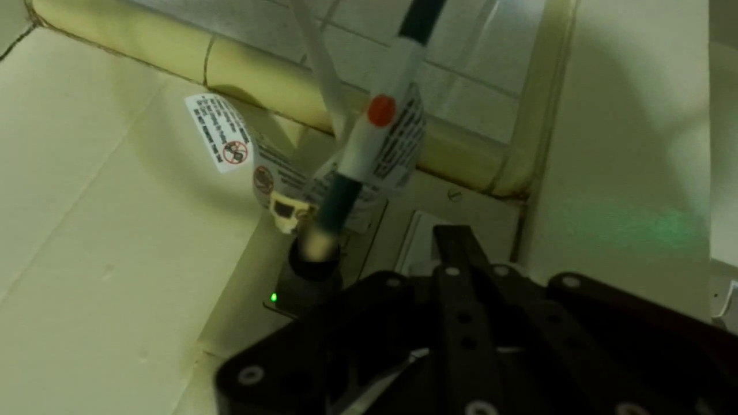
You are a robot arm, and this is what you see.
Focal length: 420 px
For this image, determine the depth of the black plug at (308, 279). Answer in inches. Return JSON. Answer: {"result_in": 5.3}
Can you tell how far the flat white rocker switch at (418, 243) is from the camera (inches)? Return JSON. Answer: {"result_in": 7.5}
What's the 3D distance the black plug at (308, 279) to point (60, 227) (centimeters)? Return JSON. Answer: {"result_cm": 11.7}
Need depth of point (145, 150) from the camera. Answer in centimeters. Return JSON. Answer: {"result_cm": 19.5}
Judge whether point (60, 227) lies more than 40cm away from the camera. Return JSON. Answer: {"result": false}
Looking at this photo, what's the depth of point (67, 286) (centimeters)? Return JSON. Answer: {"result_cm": 16.7}
